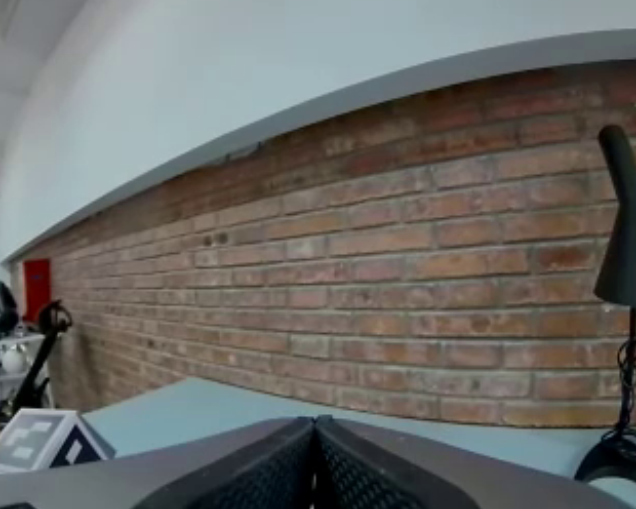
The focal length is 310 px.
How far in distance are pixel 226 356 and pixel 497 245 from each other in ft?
2.417

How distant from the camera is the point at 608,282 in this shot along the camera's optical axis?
0.265 meters

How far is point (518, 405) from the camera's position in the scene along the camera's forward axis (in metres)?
0.471

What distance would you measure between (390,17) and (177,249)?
2.833ft

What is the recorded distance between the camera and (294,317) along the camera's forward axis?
0.723 meters

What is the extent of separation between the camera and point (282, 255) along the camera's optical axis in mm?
744

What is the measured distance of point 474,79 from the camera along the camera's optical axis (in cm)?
47.4

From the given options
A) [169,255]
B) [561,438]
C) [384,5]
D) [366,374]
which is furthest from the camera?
[169,255]

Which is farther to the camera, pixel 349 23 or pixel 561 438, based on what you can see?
pixel 349 23

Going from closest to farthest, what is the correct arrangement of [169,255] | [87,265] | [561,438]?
[561,438] < [169,255] < [87,265]

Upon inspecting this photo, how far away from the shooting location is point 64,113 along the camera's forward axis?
1317mm

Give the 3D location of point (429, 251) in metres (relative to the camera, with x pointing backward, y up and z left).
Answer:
(-0.567, 0.006, -0.210)

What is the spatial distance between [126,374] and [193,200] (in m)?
0.878

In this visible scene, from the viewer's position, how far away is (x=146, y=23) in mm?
893

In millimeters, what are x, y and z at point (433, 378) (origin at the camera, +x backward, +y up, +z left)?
(-556, -239, -224)

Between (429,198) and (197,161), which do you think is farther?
(197,161)

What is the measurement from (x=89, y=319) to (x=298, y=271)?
4.512 feet

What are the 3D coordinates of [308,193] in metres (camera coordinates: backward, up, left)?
(-0.707, 0.139, 0.021)

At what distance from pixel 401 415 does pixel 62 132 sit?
6.374 feet

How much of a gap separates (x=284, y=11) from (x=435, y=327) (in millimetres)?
730

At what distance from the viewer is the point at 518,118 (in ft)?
1.576

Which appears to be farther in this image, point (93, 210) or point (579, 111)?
point (93, 210)

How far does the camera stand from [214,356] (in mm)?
874
